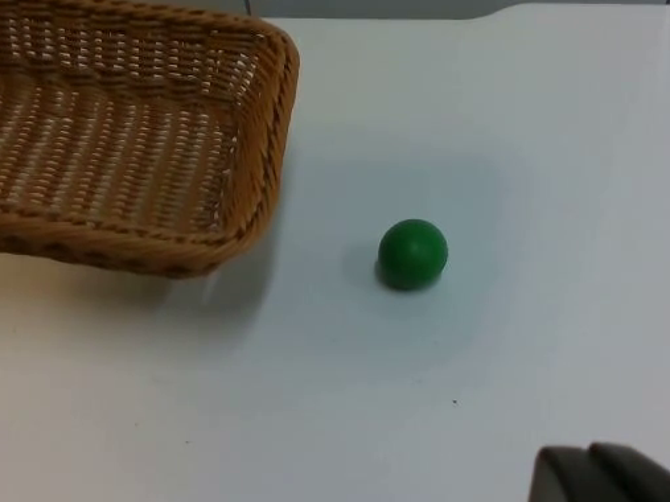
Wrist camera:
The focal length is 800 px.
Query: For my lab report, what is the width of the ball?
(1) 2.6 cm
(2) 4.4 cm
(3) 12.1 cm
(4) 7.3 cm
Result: (2)
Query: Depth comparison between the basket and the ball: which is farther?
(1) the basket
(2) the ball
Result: (1)
